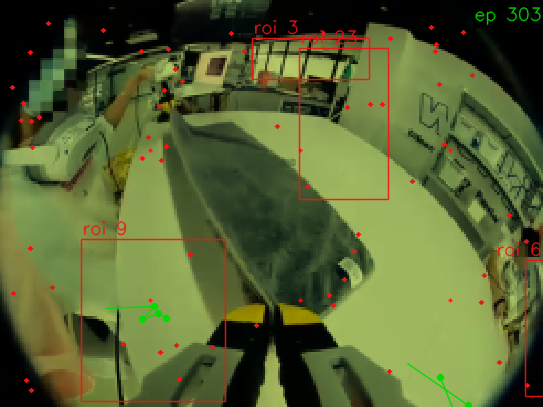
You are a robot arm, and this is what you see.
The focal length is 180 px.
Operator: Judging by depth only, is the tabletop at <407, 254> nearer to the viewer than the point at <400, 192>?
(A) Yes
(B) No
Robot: A
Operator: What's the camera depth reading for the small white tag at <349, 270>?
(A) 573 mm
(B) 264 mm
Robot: B
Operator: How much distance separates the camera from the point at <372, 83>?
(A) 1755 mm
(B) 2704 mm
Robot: A
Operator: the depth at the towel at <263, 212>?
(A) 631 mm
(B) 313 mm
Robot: B
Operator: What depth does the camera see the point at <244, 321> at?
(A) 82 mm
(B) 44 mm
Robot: A
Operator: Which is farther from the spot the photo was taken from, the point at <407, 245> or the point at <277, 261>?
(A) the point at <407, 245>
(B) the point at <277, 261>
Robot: A
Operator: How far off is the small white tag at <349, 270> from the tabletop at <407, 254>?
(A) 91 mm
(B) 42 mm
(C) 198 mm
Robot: C
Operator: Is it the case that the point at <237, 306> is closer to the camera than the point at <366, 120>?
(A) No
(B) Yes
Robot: B
